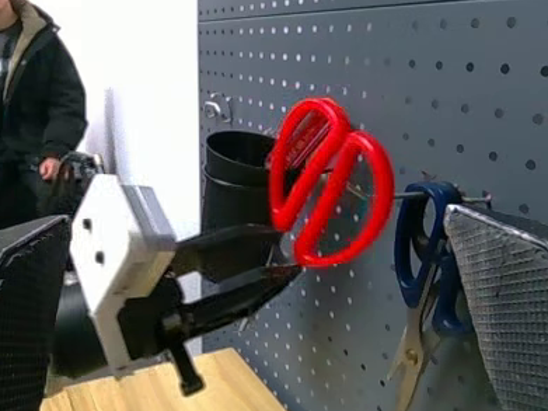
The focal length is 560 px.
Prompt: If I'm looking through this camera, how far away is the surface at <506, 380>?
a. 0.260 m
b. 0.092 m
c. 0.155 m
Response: b

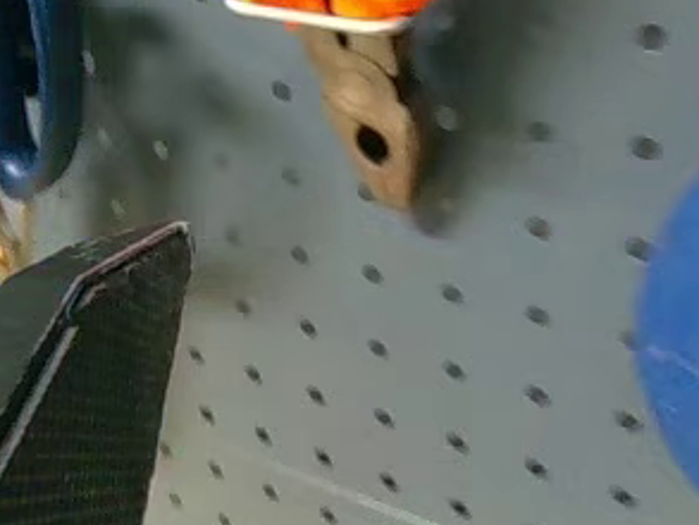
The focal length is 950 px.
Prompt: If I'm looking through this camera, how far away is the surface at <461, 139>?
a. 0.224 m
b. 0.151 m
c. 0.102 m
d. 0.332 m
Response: a

